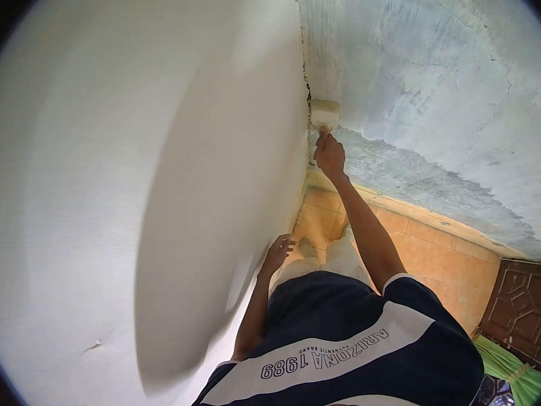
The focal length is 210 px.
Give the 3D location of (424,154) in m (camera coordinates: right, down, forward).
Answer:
(0.471, -0.154, 0.502)

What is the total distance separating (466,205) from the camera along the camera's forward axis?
2.114 ft

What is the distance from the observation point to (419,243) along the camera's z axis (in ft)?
4.276

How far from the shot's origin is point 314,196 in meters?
1.544

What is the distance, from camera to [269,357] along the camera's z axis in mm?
251

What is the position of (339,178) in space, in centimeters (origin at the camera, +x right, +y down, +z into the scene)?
(16.4, -5.9, 47.2)

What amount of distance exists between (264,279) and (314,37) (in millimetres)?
597

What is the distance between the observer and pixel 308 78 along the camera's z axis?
0.400 meters

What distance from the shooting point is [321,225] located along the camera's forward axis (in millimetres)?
1491

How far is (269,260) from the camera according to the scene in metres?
0.605

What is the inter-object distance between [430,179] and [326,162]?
488 millimetres

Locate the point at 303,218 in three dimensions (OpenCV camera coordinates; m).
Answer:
(0.243, 0.116, 1.529)

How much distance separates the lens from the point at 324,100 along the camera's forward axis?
464 millimetres

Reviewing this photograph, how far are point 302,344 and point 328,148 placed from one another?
42.6 cm

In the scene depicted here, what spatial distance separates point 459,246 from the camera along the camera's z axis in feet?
3.941

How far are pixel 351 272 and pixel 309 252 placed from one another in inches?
32.56
